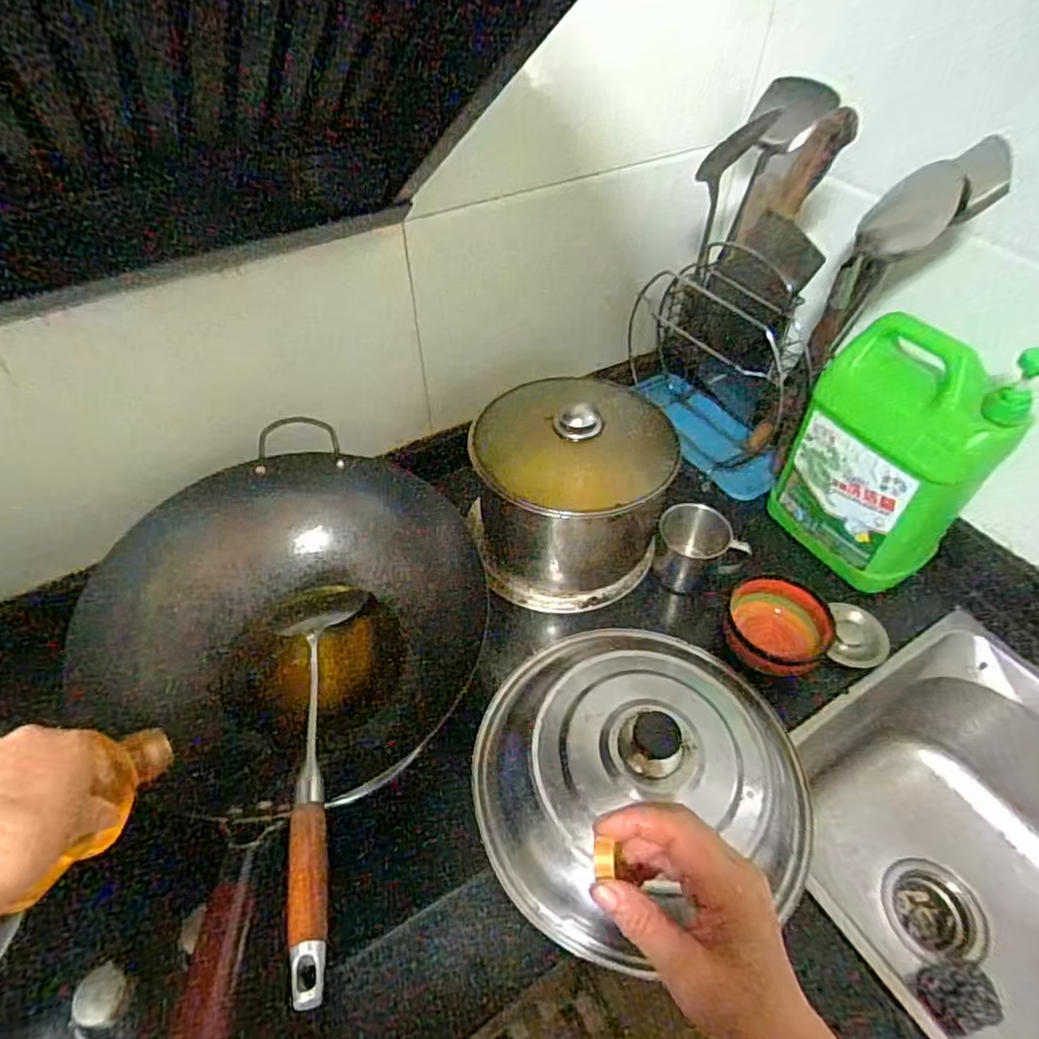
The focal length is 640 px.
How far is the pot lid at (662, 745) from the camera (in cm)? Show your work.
Endpoints: (640, 631), (640, 979)
True size: about 32.3 cm
Apparent size = 979 - 631 = 348 px
Distance = focal length * true size / apparent size = 640 * 32.3 / 348 = 59.4 cm
